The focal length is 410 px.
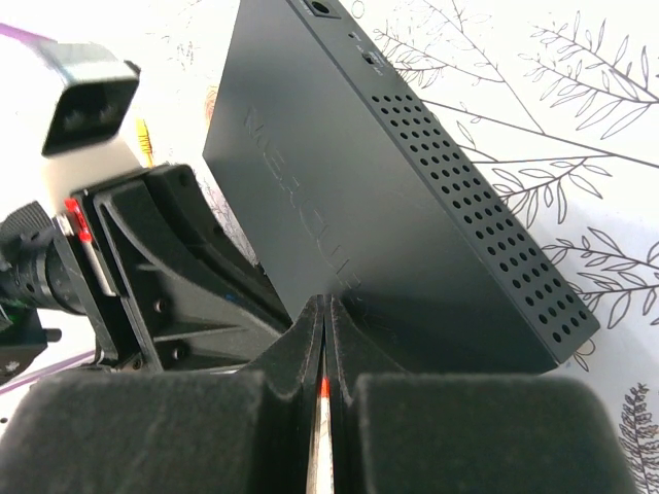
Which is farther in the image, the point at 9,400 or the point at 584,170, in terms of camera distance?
the point at 9,400

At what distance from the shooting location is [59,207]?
0.174 metres

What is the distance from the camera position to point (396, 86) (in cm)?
12.6

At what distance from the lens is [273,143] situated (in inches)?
6.18

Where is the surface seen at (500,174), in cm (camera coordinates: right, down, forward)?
(4.9, -2.2, 11.6)

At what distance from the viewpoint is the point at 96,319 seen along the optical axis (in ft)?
0.635

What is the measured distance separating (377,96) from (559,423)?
0.349 feet

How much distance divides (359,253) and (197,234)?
0.096m

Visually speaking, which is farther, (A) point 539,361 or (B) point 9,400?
(B) point 9,400

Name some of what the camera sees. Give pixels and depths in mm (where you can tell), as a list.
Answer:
- red cable (323, 389)
- switch (391, 205): 119 mm

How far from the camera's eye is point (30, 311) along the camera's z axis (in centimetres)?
26.0

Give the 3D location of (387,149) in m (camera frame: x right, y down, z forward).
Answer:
(0.016, -0.029, 0.115)

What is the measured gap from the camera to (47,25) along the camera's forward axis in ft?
1.561

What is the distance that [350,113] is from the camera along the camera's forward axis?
122mm

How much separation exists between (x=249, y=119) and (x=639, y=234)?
0.449 ft

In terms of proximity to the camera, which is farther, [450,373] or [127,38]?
[127,38]

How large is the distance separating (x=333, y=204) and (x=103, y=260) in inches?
4.39

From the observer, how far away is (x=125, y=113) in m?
0.195
